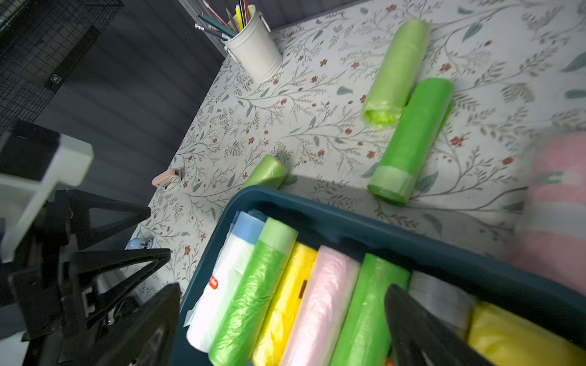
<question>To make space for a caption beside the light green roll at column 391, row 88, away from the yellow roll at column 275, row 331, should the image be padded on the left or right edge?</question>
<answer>Right.</answer>
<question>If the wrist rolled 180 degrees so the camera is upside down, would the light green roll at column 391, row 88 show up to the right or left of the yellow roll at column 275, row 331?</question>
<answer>Left.</answer>
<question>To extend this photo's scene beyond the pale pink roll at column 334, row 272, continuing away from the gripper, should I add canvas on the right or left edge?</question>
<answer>Right.</answer>
